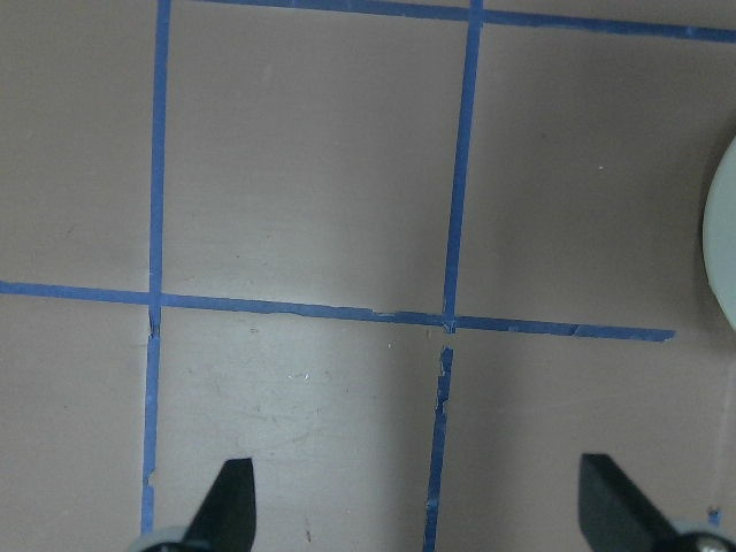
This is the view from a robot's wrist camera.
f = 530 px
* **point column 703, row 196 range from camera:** 42.3 centimetres.
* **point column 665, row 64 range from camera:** 41.3 centimetres.
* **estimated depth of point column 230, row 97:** 41.8 centimetres.
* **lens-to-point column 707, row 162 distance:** 42.0 centimetres.
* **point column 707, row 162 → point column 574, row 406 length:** 22.2 centimetres.
